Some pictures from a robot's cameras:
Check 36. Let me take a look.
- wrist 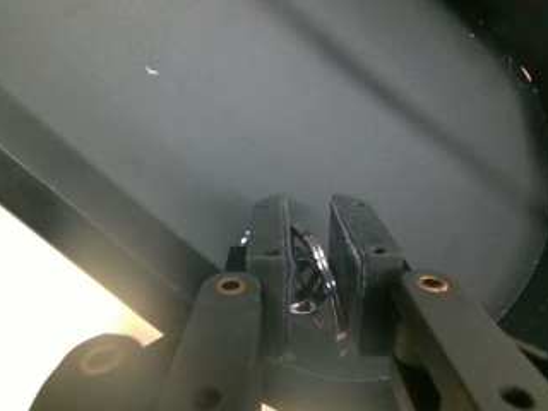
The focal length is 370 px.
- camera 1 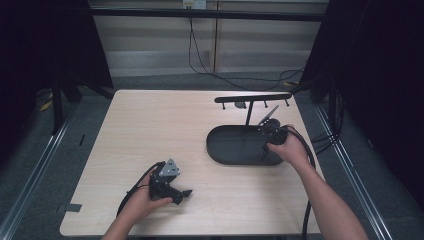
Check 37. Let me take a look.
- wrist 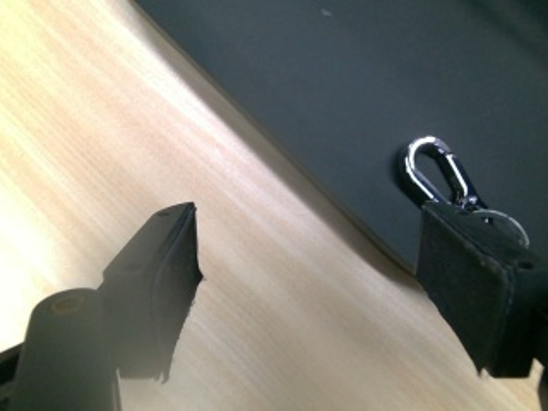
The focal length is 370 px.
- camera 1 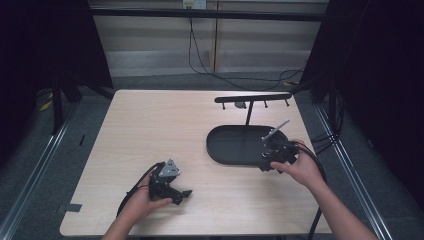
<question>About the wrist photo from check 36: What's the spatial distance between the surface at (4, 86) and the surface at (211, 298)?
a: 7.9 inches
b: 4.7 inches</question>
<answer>b</answer>
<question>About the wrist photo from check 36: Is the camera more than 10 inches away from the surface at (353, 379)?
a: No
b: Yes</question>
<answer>a</answer>
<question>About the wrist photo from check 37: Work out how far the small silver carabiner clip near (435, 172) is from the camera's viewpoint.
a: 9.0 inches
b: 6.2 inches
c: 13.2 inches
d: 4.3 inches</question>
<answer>b</answer>
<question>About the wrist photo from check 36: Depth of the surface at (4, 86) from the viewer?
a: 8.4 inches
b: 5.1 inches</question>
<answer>b</answer>
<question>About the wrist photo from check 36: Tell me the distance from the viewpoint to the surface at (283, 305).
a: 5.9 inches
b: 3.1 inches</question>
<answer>b</answer>
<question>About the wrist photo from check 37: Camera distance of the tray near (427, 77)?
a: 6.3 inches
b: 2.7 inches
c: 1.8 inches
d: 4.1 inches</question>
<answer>a</answer>
